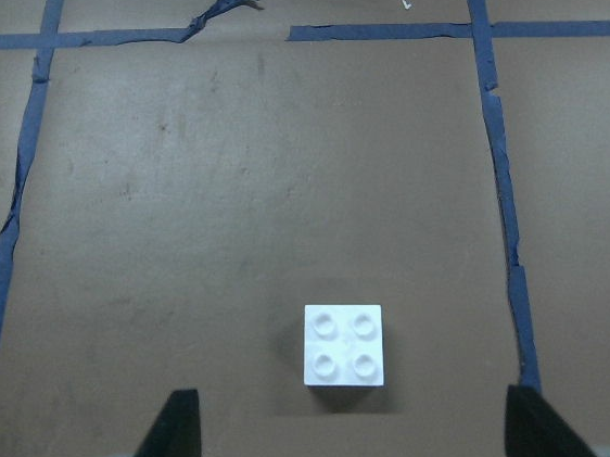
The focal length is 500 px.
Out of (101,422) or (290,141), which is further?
(290,141)

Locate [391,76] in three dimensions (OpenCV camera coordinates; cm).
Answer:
(4.6, -8.1, 26.6)

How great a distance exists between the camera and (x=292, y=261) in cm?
23.7

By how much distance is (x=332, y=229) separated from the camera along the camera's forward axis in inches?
9.50

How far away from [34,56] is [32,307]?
0.140 metres

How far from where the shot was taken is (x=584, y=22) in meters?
0.271

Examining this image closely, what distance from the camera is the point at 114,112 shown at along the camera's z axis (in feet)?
0.871

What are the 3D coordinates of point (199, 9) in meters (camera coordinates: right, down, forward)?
(-0.060, -0.124, 0.284)

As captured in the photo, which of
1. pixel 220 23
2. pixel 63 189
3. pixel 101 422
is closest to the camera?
pixel 101 422

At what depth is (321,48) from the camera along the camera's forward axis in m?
0.273

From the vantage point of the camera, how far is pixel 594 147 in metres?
0.248

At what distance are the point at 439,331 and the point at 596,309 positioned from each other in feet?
0.235

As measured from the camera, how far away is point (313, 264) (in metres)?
0.237

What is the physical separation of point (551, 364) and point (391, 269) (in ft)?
0.261

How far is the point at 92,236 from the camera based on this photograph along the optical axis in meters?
0.245

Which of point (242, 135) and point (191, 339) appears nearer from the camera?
point (191, 339)

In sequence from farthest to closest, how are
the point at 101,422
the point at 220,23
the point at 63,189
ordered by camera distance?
the point at 220,23
the point at 63,189
the point at 101,422

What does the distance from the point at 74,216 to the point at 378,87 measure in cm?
16.7

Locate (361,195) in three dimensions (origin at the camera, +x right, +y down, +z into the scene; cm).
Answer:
(2.8, -1.6, 24.6)

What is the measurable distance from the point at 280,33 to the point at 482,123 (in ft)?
0.391

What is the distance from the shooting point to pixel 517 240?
0.774ft

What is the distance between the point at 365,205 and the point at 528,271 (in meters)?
0.081
